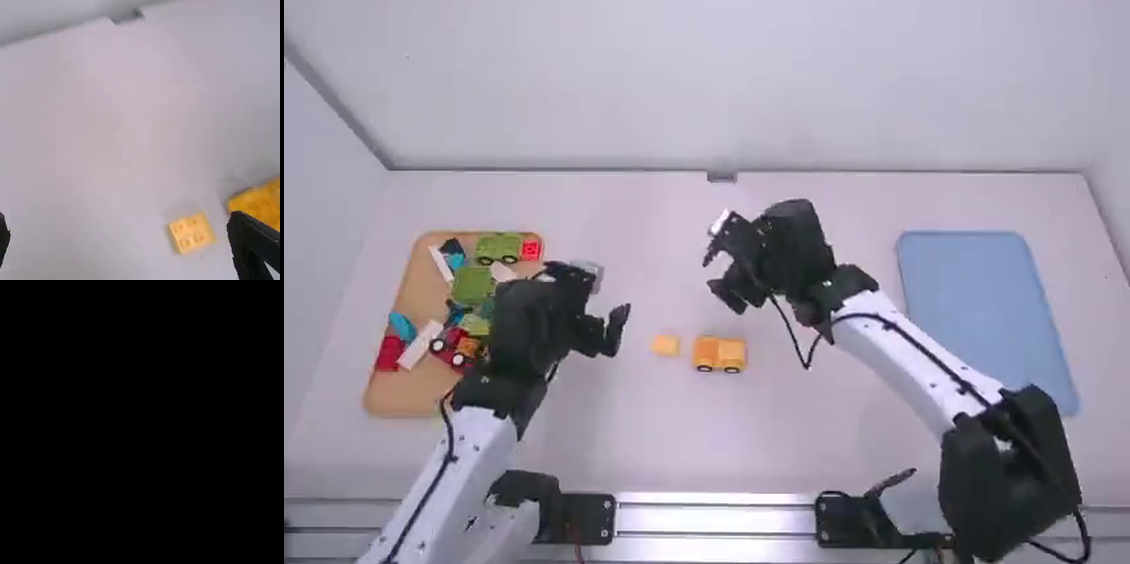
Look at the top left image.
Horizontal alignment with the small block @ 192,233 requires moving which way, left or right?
right
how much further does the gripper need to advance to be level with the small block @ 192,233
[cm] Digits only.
10.4
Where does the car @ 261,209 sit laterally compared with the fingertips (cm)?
right 16.0
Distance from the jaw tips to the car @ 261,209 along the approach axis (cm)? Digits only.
12.3
